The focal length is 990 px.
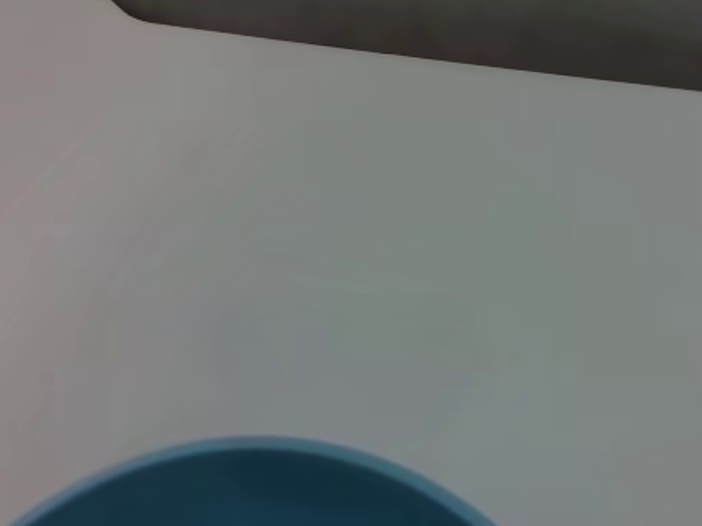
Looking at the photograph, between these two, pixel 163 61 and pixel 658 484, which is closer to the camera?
pixel 658 484

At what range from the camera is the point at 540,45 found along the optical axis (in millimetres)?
526

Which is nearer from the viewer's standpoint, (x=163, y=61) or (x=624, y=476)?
(x=624, y=476)

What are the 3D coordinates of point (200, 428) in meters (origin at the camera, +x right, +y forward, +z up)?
(-0.054, 0.354, -0.059)

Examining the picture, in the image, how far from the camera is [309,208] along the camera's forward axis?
1.427 ft

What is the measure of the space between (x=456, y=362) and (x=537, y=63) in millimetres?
234

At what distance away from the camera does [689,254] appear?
387 millimetres

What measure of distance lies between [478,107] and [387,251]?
4.12 inches

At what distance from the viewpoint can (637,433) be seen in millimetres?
330

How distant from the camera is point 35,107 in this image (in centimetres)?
51.6

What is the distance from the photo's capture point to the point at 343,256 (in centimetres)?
41.1

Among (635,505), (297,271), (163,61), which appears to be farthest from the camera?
(163,61)

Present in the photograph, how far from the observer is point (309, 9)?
560mm

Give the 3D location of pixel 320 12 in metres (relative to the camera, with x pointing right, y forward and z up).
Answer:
(-0.017, 0.559, 0.139)

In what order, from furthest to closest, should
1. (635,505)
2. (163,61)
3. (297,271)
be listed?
(163,61), (297,271), (635,505)

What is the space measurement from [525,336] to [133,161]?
213 millimetres

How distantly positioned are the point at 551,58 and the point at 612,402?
9.70 inches

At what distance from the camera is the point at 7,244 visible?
44.0 cm

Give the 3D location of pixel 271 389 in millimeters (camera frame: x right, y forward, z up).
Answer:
(-29, 363, -46)

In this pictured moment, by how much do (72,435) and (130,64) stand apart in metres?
0.242

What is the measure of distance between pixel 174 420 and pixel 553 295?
15.0 cm

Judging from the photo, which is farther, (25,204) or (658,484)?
(25,204)

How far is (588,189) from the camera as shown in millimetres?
422
